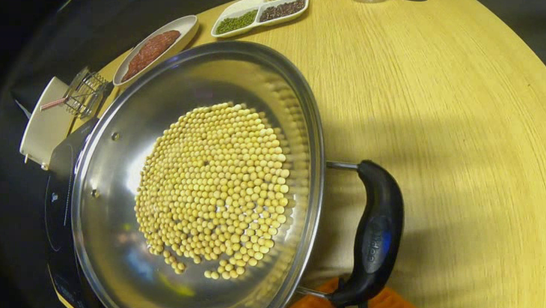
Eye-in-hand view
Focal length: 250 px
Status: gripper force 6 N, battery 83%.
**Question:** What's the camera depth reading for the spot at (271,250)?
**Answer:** Its depth is about 15.6cm.

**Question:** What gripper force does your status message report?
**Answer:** The reported gripper force is 6 N.

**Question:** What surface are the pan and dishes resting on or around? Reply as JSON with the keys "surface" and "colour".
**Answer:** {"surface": "wooden table", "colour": "light brown"}

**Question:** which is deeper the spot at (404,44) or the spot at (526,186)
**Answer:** The spot at (404,44).

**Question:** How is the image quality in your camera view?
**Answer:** The picture is a little soft, but the main objects are clear enough to make out.

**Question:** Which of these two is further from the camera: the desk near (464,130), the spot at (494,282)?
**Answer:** The more distant is the desk near (464,130).

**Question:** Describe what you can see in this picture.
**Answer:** A metal pan with a black handle holds many small round yellowish beans, with several white dishes of food behind it on a light wooden table.

